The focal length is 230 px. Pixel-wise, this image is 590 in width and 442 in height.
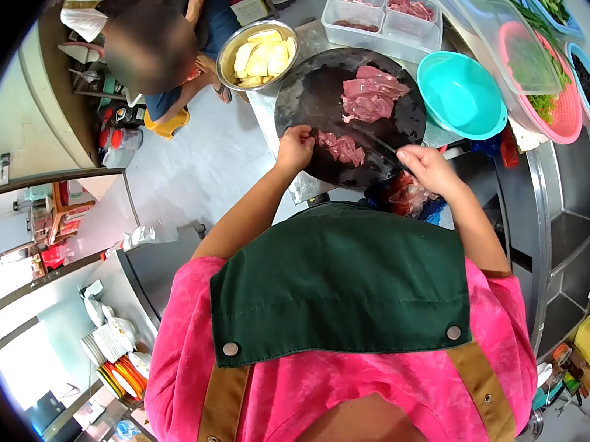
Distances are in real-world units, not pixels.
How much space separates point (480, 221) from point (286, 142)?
1.223 ft

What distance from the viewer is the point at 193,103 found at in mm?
1347

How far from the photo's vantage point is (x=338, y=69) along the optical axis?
0.440 meters

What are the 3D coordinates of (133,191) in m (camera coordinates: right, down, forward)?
(-1.462, -0.270, 1.654)

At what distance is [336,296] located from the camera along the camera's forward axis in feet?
0.580

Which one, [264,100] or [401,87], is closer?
[401,87]

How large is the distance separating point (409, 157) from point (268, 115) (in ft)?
1.205

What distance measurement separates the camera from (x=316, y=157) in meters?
0.495

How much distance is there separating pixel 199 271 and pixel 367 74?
506 millimetres

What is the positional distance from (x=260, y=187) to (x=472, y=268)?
331 mm

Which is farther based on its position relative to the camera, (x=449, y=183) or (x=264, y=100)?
(x=264, y=100)

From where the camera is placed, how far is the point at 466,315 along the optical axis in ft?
0.465

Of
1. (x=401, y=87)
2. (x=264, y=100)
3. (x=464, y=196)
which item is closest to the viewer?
(x=464, y=196)

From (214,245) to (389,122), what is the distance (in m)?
0.432

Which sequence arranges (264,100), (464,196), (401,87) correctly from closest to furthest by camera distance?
(464,196) → (401,87) → (264,100)

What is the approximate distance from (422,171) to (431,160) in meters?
0.024

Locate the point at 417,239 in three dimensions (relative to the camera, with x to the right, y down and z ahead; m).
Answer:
(0.116, 0.018, 0.192)

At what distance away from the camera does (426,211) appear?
2.694 ft

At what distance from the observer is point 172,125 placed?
1.384m

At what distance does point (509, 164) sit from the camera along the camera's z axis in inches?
17.32

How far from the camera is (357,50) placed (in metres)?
0.411

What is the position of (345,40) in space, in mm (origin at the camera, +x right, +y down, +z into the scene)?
(118, -492, 457)

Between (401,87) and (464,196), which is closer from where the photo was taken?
(464,196)
